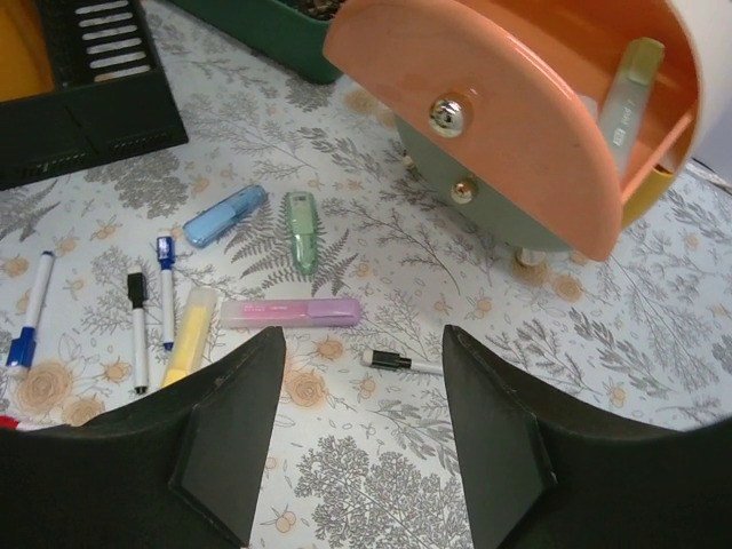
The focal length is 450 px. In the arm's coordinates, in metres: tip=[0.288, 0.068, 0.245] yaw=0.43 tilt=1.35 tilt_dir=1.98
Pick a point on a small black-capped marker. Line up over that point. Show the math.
Small black-capped marker: pixel (394, 361)
Going straight down, the gripper lands at: (334, 436)
Error right in the image ≈ 0.047 m
Error up in the image ≈ 0.059 m
Image right, in the arm's axes = (cos(yaw), sin(yaw)) = (cos(0.43), sin(0.43)) = (0.909, 0.417)
Image up, in the arm's axes = (-sin(yaw), cos(yaw)) = (-0.417, 0.909)
Move = error right × image right + error up × image up = 0.047 × (0.909, 0.417) + 0.059 × (-0.417, 0.909) = (0.018, 0.073) m
New position = tip + move = (0.288, 0.068) + (0.018, 0.073) = (0.306, 0.141) m
Length of the move = √(0.018² + 0.073²) = 0.075 m
Lined up to begin with (within 0.02 m)? 0.075 ≥ 0.02, so no
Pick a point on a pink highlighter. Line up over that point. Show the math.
Pink highlighter: pixel (292, 311)
Going straight down, the gripper lands at: (334, 436)
Error right in the image ≈ -0.040 m
Error up in the image ≈ 0.098 m
Image right, in the arm's axes = (cos(yaw), sin(yaw)) = (cos(0.43), sin(0.43)) = (0.909, 0.417)
Image up, in the arm's axes = (-sin(yaw), cos(yaw)) = (-0.417, 0.909)
Move = error right × image right + error up × image up = -0.040 × (0.909, 0.417) + 0.098 × (-0.417, 0.909) = (-0.077, 0.072) m
New position = tip + move = (0.288, 0.068) + (-0.077, 0.072) = (0.211, 0.140) m
Length of the move = √((-0.077)² + 0.072²) = 0.105 m
Lined up to begin with (within 0.02 m)? 0.105 ≥ 0.02, so no
